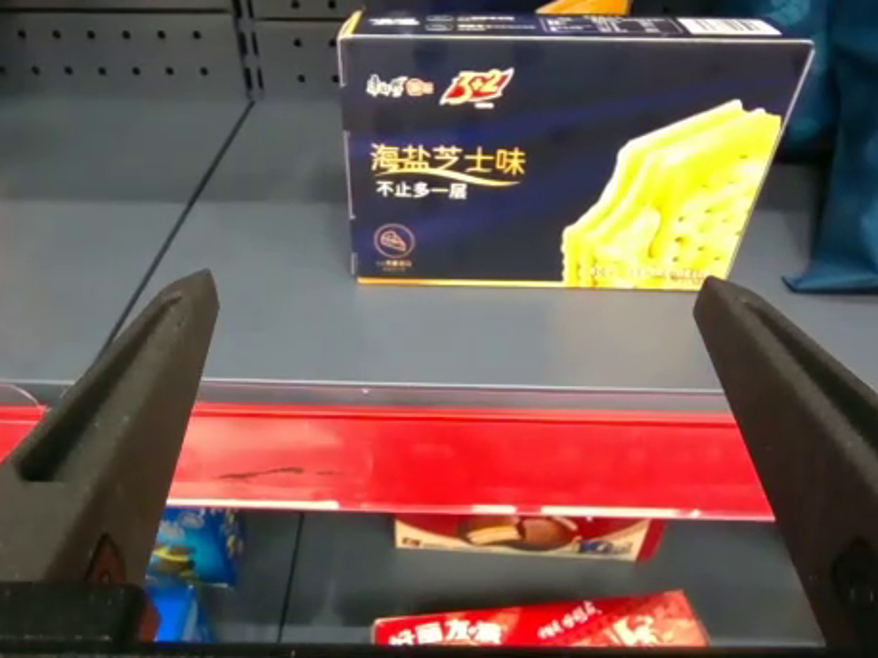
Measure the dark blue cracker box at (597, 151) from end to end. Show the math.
Real span: about 16.2 cm
Edges: (346, 147), (771, 155)
Apparent span = sqrt((771 - 346)^2 + (155 - 147)^2) = 425 px
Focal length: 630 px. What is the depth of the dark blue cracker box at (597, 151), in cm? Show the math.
Depth = focal length * real span / apparent span = 630 * 16.2 / 425 = 24.0 cm
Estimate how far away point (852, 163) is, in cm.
28.4
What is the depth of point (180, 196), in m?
0.35
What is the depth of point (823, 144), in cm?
36.0
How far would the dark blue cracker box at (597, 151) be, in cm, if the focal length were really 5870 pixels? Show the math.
Depth = focal length * real span / apparent span = 5870 * 16.2 / 425 = 223.8 cm
